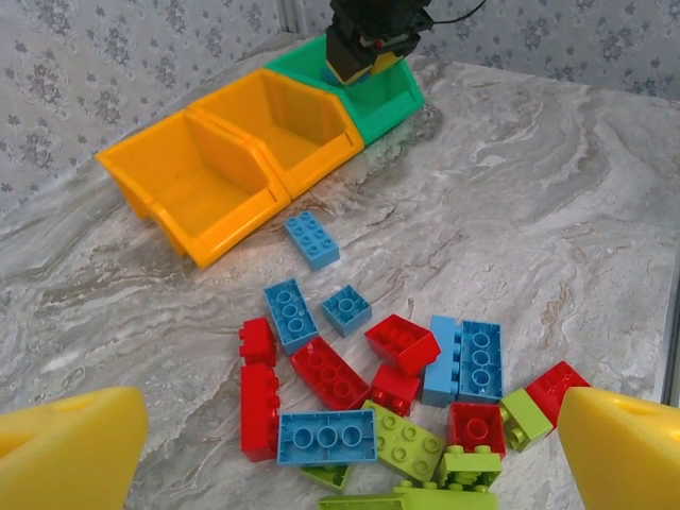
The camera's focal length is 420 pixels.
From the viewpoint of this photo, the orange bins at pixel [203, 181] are 0.523 m away.
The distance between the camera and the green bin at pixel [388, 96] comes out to 0.577 m.
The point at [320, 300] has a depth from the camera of 0.396 m.
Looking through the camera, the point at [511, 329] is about 0.359 m away.
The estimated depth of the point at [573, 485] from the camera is 0.280 m.
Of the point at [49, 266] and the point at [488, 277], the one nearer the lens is the point at [488, 277].
